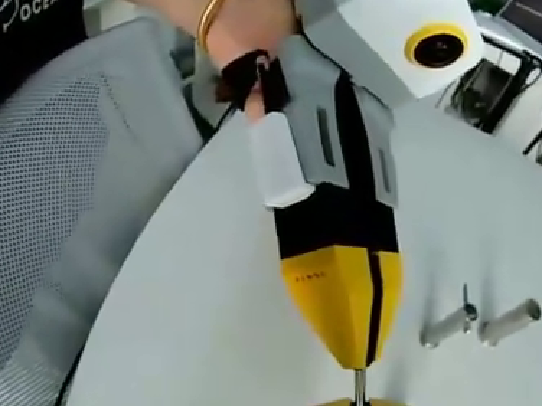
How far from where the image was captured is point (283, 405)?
177 millimetres

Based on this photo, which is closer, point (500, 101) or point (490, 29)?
point (490, 29)

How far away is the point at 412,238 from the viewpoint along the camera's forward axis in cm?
27.7

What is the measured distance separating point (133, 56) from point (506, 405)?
475 mm

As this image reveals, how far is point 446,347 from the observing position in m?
0.203

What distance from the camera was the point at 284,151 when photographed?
9.8 cm

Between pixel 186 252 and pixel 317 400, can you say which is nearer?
pixel 317 400

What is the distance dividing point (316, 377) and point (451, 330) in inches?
4.14

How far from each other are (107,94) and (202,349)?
242 mm

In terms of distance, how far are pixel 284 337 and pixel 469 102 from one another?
258.2cm

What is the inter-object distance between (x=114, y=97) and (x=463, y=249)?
386 mm

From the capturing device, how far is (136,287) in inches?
9.12

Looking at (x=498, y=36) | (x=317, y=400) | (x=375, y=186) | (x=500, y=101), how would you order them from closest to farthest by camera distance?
(x=375, y=186) < (x=317, y=400) < (x=498, y=36) < (x=500, y=101)

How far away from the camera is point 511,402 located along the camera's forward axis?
0.163m

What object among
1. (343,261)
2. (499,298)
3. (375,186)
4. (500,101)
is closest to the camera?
(343,261)

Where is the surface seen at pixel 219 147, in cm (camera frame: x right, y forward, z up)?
(-6.0, 34.4, 6.4)

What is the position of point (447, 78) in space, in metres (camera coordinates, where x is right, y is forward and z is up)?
(0.079, 0.122, 0.065)

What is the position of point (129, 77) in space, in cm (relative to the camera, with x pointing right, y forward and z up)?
(-14.5, 26.2, 12.8)

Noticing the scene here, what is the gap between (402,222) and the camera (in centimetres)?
28.9

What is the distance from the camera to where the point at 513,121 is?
151.5 centimetres

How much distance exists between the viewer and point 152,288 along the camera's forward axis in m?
0.232

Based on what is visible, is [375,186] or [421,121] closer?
[375,186]

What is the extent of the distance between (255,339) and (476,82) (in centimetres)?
264.4
